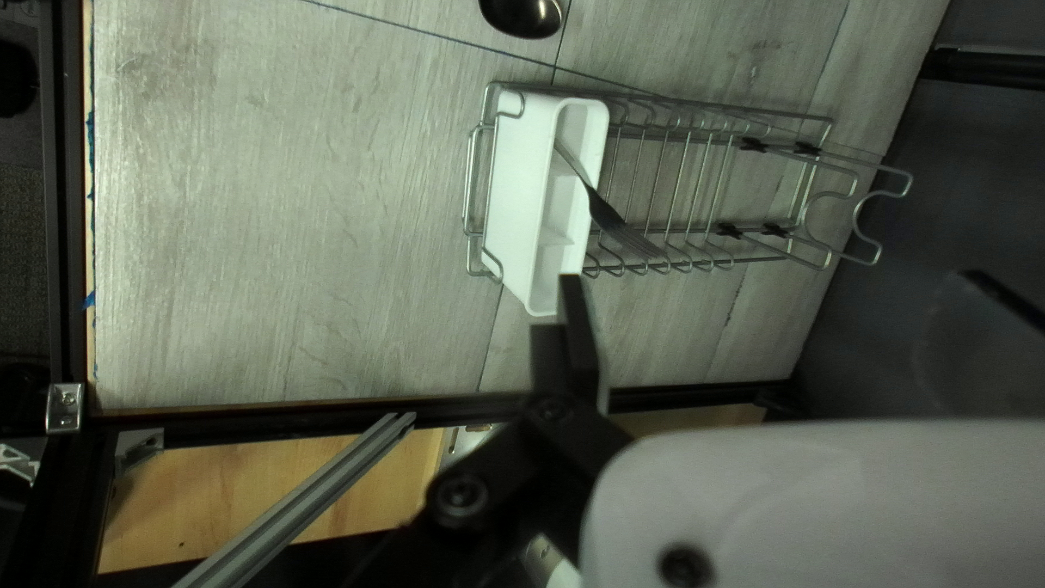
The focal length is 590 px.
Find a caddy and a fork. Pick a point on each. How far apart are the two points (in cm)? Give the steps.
Caddy: at (518, 207), depth ≈ 42.9 cm
Fork: at (616, 219), depth ≈ 40.4 cm
Difference in the image plane ≈ 6.8 cm
Depth difference = 42.9 - 40.4 = 2.5 cm
Distance = sqrt(difference in the image plane^2 + depth difference^2) = sqrt(6.8^2 + 2.5^2) = 7.2 cm
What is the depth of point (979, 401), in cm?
13.1
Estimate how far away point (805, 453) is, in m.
0.079
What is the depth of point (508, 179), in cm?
44.2
